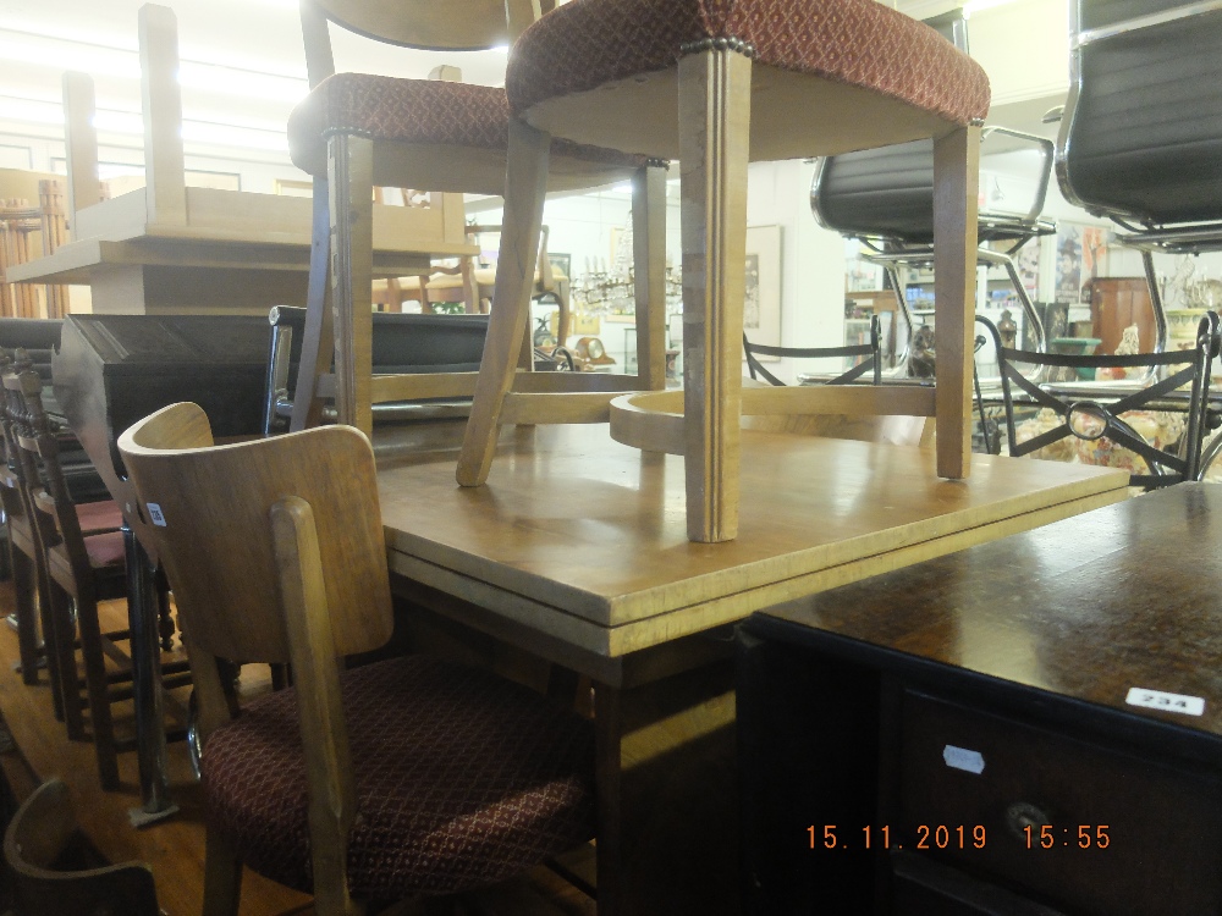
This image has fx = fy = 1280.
Edge to edge, how wide is the chair leg near (713, 280)?
Answer: 2.0 inches.
From the camera, how far is the numbered lot tag near (1166, 701)?
Answer: 32.4 inches.
The chair leg near (713, 280) length?
Answer: 17.1 inches.
